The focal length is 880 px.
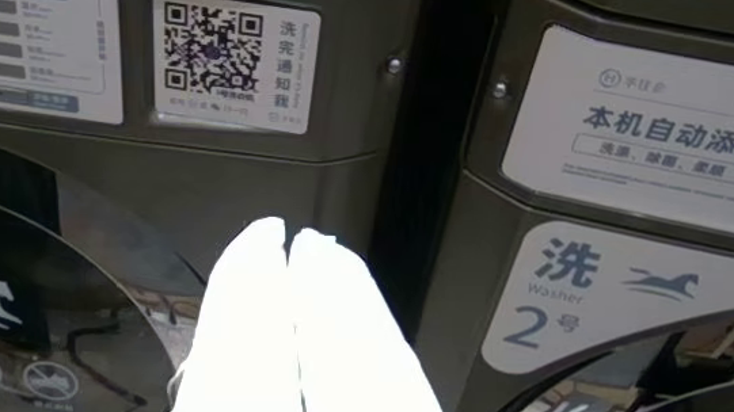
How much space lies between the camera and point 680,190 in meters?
0.568

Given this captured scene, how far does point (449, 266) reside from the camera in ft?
2.161

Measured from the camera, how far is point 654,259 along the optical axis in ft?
1.981

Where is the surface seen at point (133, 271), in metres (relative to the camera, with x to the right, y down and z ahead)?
(-0.184, 0.051, 0.682)

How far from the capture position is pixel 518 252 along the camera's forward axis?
61.8cm

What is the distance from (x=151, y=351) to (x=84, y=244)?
12.7 cm

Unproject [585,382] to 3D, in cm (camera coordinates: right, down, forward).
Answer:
(15.9, 13.4, 69.2)

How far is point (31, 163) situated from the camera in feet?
2.011

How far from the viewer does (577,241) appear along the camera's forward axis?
0.605 meters

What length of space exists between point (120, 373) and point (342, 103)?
13.98 inches

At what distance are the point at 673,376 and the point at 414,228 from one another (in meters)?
0.212

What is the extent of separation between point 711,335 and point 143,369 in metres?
0.447

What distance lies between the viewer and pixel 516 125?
0.570 meters

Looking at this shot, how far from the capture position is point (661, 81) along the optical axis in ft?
1.731

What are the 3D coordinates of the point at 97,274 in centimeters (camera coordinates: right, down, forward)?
(-21.7, 5.4, 69.2)

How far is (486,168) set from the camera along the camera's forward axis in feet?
1.959
